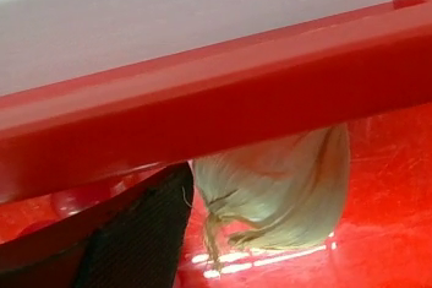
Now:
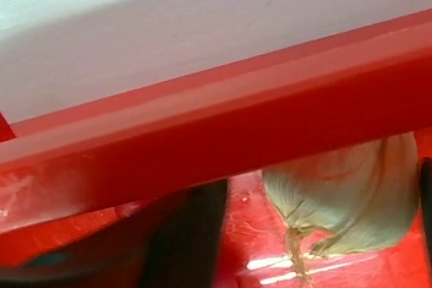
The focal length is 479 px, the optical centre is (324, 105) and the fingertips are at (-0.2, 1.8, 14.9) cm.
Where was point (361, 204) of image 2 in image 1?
[299, 197]
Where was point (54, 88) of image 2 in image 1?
out of view
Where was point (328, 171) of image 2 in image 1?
[268, 167]
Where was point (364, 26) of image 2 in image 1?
[304, 21]
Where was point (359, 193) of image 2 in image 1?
[297, 186]
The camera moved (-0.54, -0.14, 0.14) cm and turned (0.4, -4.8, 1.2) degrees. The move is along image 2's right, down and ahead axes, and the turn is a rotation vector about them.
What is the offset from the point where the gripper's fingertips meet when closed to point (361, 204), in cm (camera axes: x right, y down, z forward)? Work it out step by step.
In image 1: (299, 197)
Lens distortion: small
Corrected for the turn = (299, 197) rotated by (-0.4, 4.8, -1.2) degrees = (341, 200)
Shift in x = 341 - 361 = -20 px
Pixels from centre = 341 - 324 = 17 px
Depth = (focal length · move right - pixels from centre · move ahead) / shift = (479 · (-0.54) - 17 · 0.14) / (-20) = (-258.66 - 2.38) / (-20) = -261.04 / (-20) = 13.1 cm
Right of the camera = (x - centre x) · depth / focal length = (361 - 324) · 13.1 / 479 = 1.0 cm
Down from the camera = (y - centre y) · depth / focal length = (204 - 105) · 13.1 / 479 = 2.7 cm
From the fingertips = (right, down, depth) - fingertips = (1.0, 2.7, 13.1) - (-0.2, 1.8, 14.9) = (1.2, 0.9, -1.8) cm
Would closing now pinch that exact spot? yes
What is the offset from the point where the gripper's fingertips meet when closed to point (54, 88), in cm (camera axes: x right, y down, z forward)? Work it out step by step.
In image 1: out of view, so can't triangulate
Depth by eye ≈ 15.8 cm
Right of the camera = (x - centre x) · depth / focal length = (54 - 324) · 15.8 / 479 = -8.9 cm
Down from the camera = (y - centre y) · depth / focal length = (88 - 105) · 15.8 / 479 = -0.6 cm
From the fingertips = (right, down, depth) - fingertips = (-8.9, -0.6, 15.8) - (-0.2, 1.8, 14.9) = (-8.7, -2.4, 0.9) cm
Would closing now pinch that exact spot? no
